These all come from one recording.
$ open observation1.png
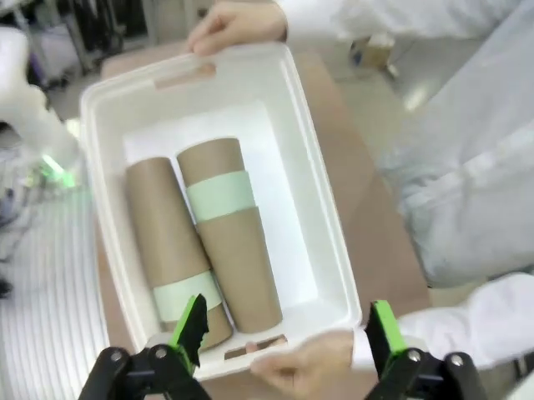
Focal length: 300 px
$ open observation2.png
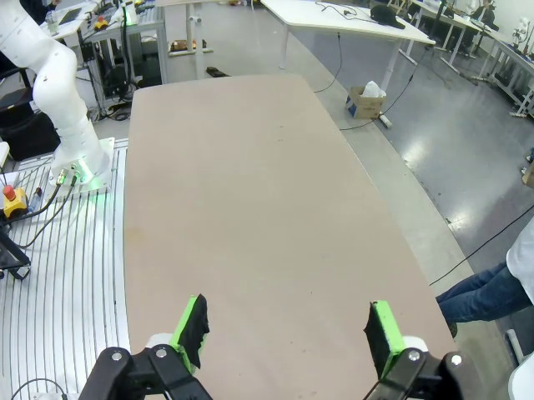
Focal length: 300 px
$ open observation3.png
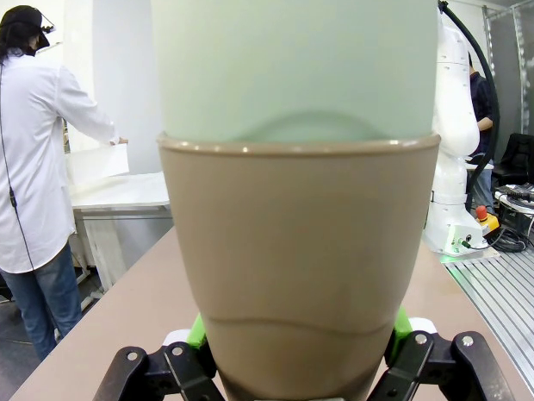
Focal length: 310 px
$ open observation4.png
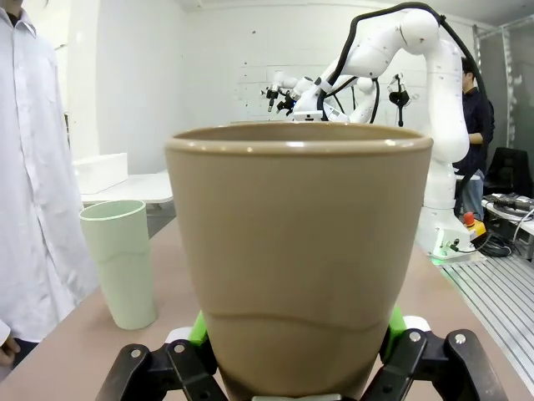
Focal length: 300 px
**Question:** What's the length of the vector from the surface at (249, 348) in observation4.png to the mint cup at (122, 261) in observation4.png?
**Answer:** 11 inches

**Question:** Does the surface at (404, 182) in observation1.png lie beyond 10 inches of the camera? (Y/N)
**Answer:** Y

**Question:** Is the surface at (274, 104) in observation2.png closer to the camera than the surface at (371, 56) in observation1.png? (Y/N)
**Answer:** Y

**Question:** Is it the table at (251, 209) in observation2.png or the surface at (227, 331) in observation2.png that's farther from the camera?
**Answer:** The table at (251, 209) in observation2.png

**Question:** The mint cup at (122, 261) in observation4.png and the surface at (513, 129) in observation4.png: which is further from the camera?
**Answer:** The surface at (513, 129) in observation4.png

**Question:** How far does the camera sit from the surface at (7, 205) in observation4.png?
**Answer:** 16 inches

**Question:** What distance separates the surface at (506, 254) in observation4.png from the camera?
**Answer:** 31 inches

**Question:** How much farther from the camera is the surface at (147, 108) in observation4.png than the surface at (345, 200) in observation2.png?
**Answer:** 71 inches

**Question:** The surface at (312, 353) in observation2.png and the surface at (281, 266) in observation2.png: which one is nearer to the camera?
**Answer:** The surface at (312, 353) in observation2.png

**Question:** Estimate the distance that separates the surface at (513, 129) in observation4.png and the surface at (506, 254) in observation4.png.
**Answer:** 139 inches

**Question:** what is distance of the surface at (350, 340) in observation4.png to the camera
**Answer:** 3 inches

